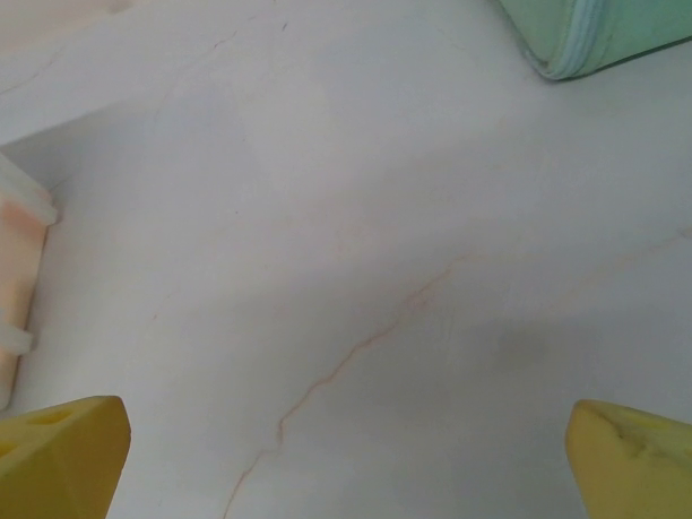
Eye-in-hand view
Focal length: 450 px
Q: distance from camera to the surface at 652,213? (in metres)
A: roughly 0.190 m
Q: The surface at 453,374 — depth? (in metres)
A: roughly 0.176 m
Q: What's the depth to the surface at 146,241? (in metres)
A: roughly 0.256 m
